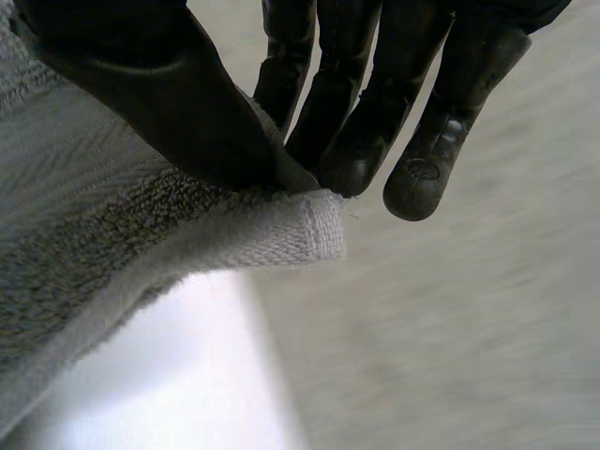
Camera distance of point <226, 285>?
55.6 centimeters
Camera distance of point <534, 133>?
48.9 centimeters
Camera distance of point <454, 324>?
49.6 centimeters
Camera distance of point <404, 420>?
50.3 centimeters
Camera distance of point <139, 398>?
34.8 centimeters
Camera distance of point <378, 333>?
52.7 centimeters
